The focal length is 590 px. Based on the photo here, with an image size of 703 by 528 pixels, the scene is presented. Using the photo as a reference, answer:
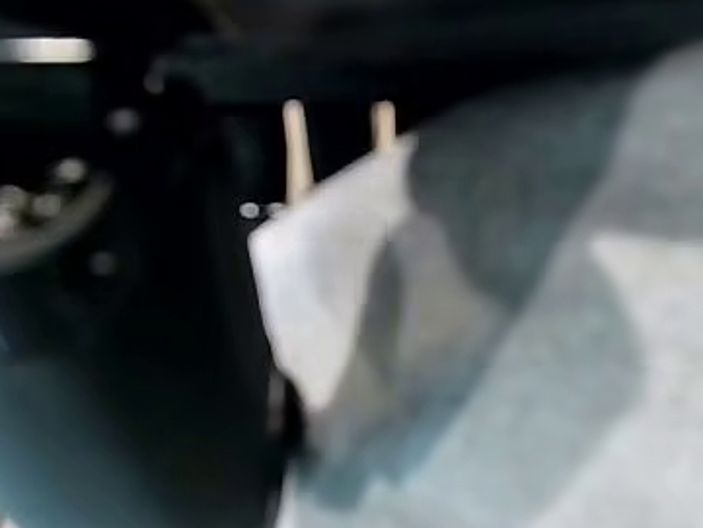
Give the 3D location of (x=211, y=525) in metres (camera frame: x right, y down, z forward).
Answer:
(-0.021, 0.041, 0.098)

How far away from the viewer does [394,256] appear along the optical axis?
4.15 inches

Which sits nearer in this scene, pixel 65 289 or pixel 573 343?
pixel 65 289

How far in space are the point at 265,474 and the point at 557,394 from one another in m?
0.051

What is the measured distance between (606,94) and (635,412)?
51 mm

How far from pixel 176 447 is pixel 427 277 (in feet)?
0.151

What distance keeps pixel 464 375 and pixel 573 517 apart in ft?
0.086

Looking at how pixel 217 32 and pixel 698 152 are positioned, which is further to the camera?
pixel 698 152

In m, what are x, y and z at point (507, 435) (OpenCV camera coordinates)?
(0.025, 0.027, 0.092)

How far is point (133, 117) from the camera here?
0.066 metres

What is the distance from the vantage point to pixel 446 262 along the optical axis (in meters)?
0.100

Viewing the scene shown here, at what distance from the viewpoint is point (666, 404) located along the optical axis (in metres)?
0.082

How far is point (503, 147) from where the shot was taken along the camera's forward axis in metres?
0.098

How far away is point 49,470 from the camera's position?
7.8cm

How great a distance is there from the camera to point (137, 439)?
8.0 cm

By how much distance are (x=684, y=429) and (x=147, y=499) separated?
0.250ft

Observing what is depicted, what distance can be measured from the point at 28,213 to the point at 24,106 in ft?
0.038

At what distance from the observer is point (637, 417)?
83mm

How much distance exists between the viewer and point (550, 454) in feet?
0.290

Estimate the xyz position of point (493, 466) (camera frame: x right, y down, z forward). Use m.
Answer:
(0.023, 0.032, 0.093)
